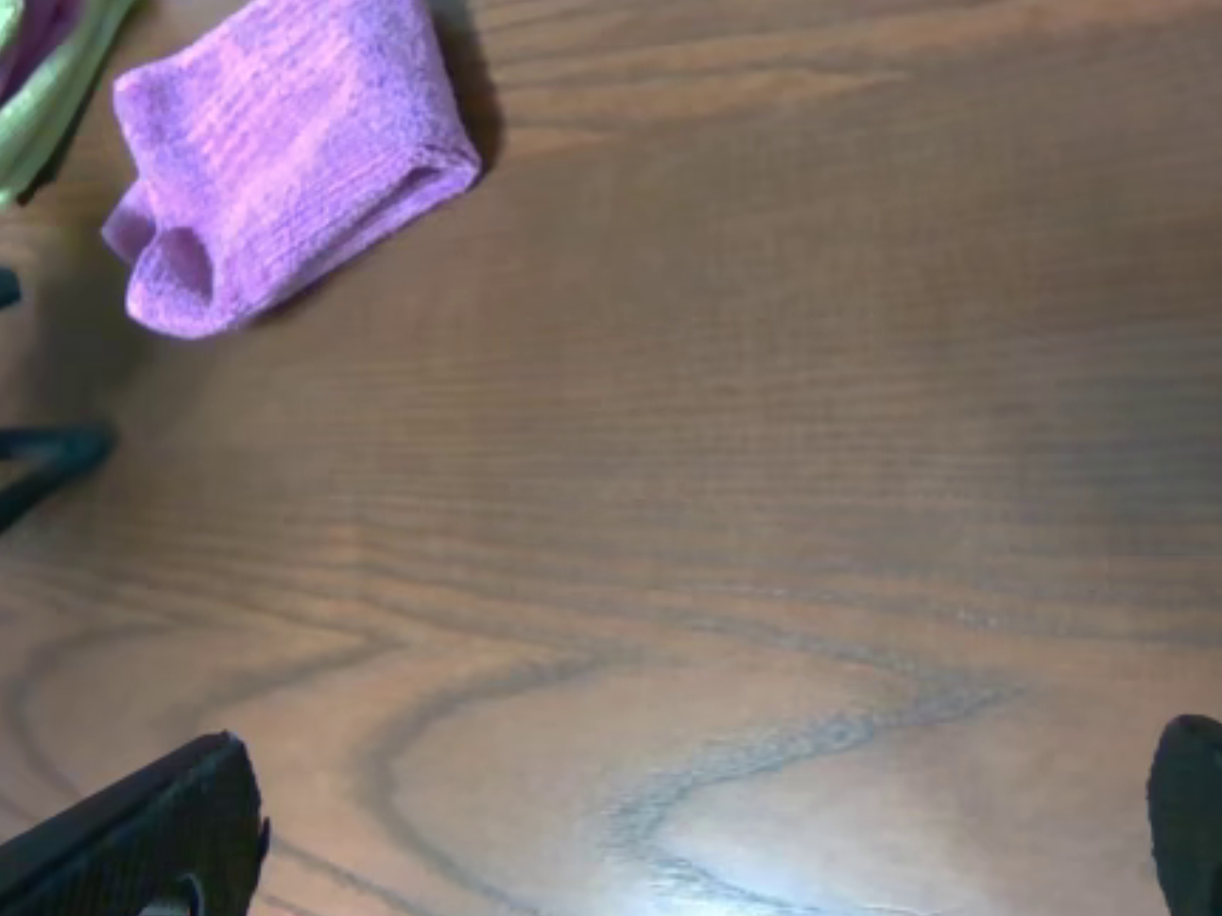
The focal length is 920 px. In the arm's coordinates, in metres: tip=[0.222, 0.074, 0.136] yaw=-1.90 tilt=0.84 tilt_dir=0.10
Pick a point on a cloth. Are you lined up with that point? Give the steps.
Cloth: pixel (296, 140)
Spot straight below the gripper: (946, 778)
Gap right in the picture ≈ -0.214 m
Gap up in the picture ≈ 0.224 m
Picture right, in the arm's axes = (cos(yaw), sin(yaw)) = (cos(-1.90), sin(-1.90)) = (-0.323, -0.946)
Picture up, in the arm's axes = (-sin(yaw), cos(yaw)) = (0.946, -0.323)
Move = gap right * picture right + gap up * picture up = -0.214 * (-0.323, -0.946) + 0.224 * (0.946, -0.323) = (0.281, 0.130) m
New position = tip + move = (0.222, 0.074) + (0.281, 0.130) = (0.503, 0.204) m
Distance to move = sqrt(0.281^2 + 0.130^2) = 0.310 m
Lined up (within 0.02 m)? 0.310 >= 0.02, so no
